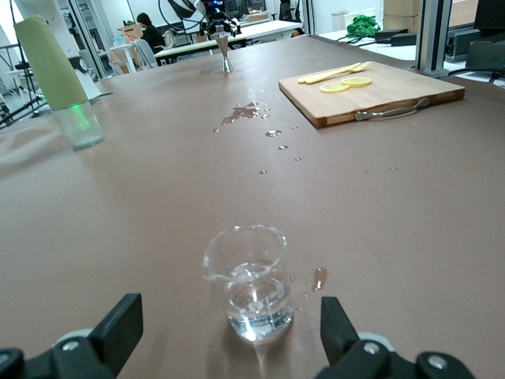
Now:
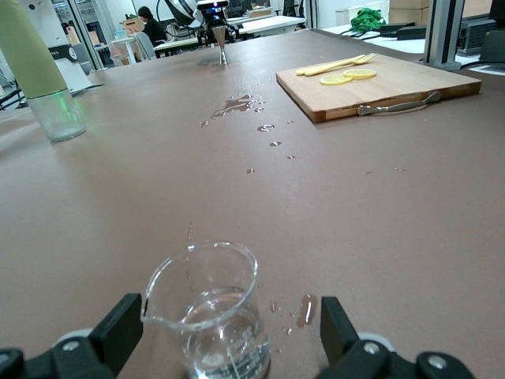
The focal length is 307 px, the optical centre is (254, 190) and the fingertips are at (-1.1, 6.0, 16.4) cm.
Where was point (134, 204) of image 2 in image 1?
[162, 202]
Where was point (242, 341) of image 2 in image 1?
[276, 292]
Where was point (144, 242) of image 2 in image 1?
[177, 233]
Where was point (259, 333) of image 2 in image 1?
[283, 295]
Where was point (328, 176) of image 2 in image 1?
[331, 175]
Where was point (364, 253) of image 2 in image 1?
[363, 236]
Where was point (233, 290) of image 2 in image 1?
[265, 262]
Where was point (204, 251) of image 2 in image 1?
[245, 231]
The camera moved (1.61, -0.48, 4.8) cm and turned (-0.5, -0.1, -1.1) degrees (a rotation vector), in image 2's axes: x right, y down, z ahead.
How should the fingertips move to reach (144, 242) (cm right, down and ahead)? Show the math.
In image 1: (177, 233)
Lens distortion: small
Without the rotation = (177, 233) rotated by (0.5, 0.1, 1.1) degrees = (177, 229)
Disparity in x = 177 − 144 = 33 px
Pixels from centre = 177 − 254 = -77 px
Depth = (focal length × move right − pixels from centre × move ahead) / disparity = (307 × 1.61 − (-77) × 4.8) / 33 = (494.27 − (-369.6)) / 33 = 863.87 / 33 = 26.2 cm
Right of the camera = (x − centre x) × depth / focal length = (144 − 254) × 26.2 / 307 = -9.4 cm
Down from the camera = (y − centre y) × depth / focal length = (242 − 190) × 26.2 / 307 = 4.4 cm
From the fingertips = (right, down, depth) − fingertips = (-9.4, 4.4, 26.2) − (-1.1, 6.0, 16.4) = (-8.3, -1.6, 9.8) cm
Between the fingers? no
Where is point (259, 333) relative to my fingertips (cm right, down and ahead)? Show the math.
In image 1: (283, 295)
Lens distortion: small
Without the rotation = (283, 295) rotated by (0.5, 0.1, 1.1) degrees = (281, 293)
Disparity in y = 293 − 333 = -40 px
Pixels from centre = 293 − 190 = 103 px
Depth = (focal length × move down − pixels from centre × move ahead) / disparity = (307 × (-0.48) − 103 × 4.8) / (-40) = (-147.36 − 494.4) / (-40) = -641.76 / (-40) = 16.0 cm
Right of the camera = (x − centre x) × depth / focal length = (259 − 254) × 16.0 / 307 = 0.3 cm
Down from the camera = (y − centre y) × depth / focal length = (333 − 190) × 16.0 / 307 = 7.5 cm
From the fingertips = (right, down, depth) − fingertips = (0.3, 7.5, 16.0) − (-1.1, 6.0, 16.4) = (1.4, 1.5, -0.4) cm
Between the fingers? maybe
